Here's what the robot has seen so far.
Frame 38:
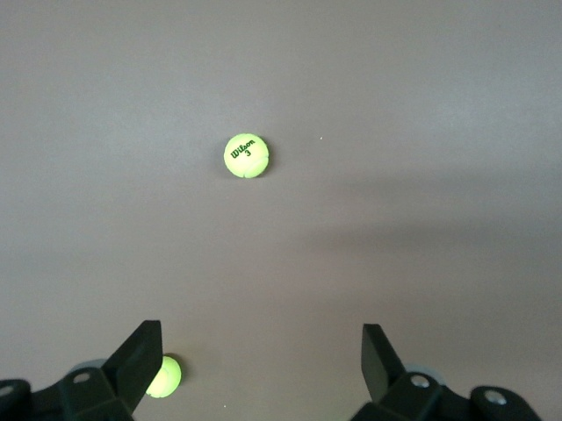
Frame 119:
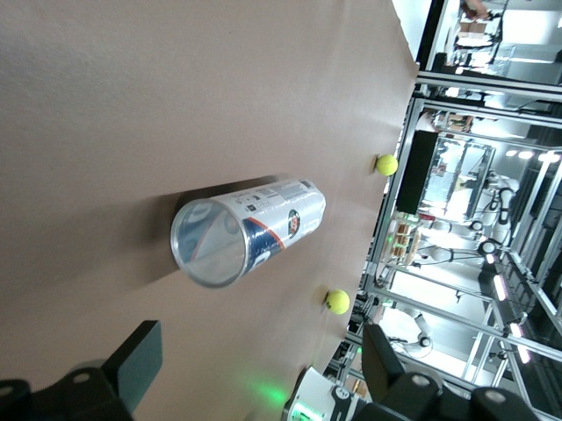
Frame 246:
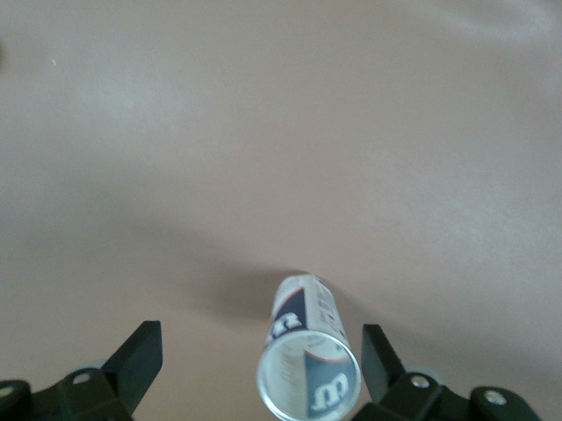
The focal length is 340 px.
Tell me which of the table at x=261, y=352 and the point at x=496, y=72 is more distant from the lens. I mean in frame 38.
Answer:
The table at x=261, y=352 is the farther one.
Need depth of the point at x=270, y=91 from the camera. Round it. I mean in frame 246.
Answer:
Close to 44cm.
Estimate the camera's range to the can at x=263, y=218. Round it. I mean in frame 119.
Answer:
It's 30cm away.
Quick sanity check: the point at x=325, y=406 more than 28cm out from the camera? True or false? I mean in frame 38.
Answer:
True.
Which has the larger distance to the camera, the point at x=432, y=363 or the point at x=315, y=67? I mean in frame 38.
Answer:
I'd go with the point at x=432, y=363.
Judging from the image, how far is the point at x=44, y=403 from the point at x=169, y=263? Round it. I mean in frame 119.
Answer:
Around 20cm.
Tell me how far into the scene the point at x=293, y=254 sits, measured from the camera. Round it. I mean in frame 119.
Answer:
60cm from the camera.
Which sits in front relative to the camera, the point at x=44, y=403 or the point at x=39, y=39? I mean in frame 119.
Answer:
The point at x=44, y=403, I think.
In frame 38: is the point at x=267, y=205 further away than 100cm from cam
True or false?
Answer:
False.
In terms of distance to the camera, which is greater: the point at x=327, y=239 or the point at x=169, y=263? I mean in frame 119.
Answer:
Farther: the point at x=327, y=239
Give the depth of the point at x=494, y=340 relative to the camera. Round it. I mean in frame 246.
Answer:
Somewhere near 45cm.
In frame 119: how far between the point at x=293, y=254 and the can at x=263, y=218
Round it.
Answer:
Roughly 31cm in a straight line.
